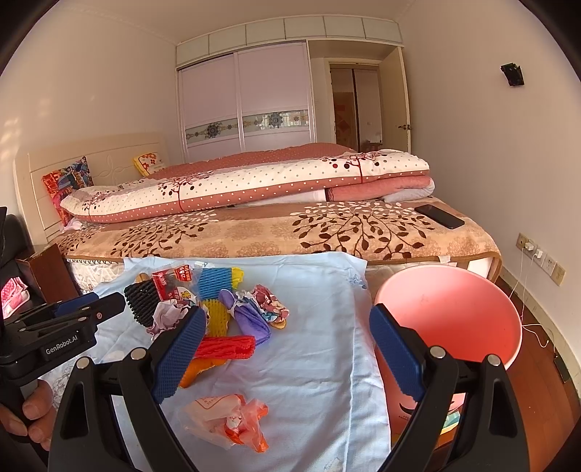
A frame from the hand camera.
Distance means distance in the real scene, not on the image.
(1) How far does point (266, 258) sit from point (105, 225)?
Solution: Around 92.6 cm, point to point.
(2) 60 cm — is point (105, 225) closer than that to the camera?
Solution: No.
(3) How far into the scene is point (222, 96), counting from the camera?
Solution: It's 224.4 cm away.
